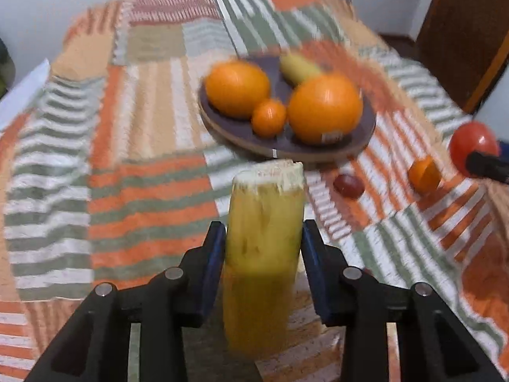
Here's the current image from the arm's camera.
Query: In the camera view, does sliding the small orange at <267, 120> away from the red tomato at <462, 142> mean moving it left or right?
Result: left
Query: Suppose a depth-based mist overlay is applied to the picture. Which of the small orange at <267, 120> or the red tomato at <462, 142> would be hidden less by the mist?
Result: the red tomato
Query: If you stuck a marker halfway between the small orange at <267, 120> and the red tomato at <462, 142>, which side of the marker would the red tomato at <462, 142> be on, right or left?
Result: right
Query: If the camera may only move in a straight line, which of the red tomato at <462, 142> or the small orange at <267, 120> is the longer trip to bump?
Result: the small orange
